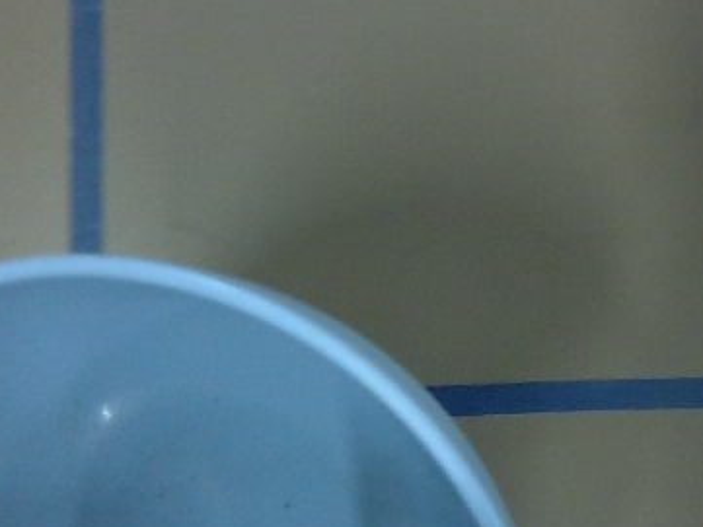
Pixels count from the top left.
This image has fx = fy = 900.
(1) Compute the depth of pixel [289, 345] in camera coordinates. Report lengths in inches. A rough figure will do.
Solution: Around 7 inches.
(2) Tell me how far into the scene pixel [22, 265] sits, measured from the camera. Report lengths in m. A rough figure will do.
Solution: Depth: 0.16 metres.
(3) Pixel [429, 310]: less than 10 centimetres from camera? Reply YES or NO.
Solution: NO
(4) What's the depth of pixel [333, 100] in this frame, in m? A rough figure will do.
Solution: 0.28 metres, roughly.
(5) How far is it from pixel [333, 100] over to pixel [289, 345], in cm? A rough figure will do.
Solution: My estimate is 12 centimetres.
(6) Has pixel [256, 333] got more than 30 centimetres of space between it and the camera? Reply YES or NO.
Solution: NO
